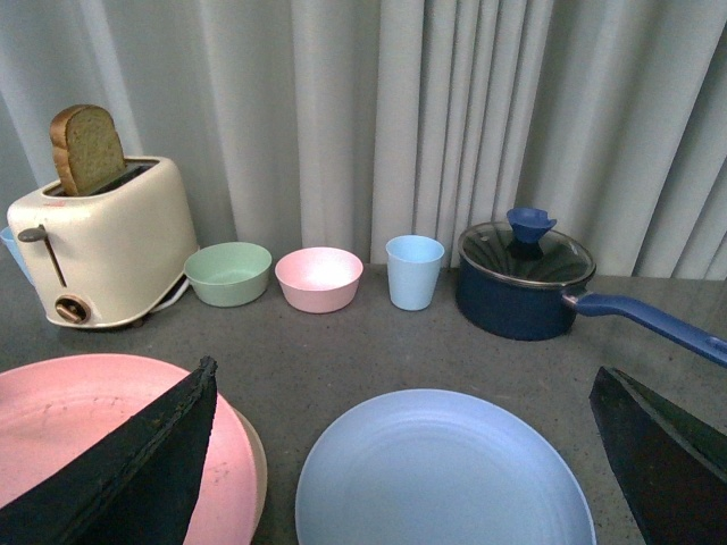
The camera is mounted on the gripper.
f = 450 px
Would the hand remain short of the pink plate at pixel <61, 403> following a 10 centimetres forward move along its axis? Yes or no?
Yes.
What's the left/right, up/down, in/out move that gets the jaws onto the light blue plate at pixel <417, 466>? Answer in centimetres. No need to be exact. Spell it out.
Four centimetres to the right; twenty-seven centimetres down; eighteen centimetres forward.
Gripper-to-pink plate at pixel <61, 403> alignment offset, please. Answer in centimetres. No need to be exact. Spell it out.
Twenty-six centimetres to the left; twenty-one centimetres down.
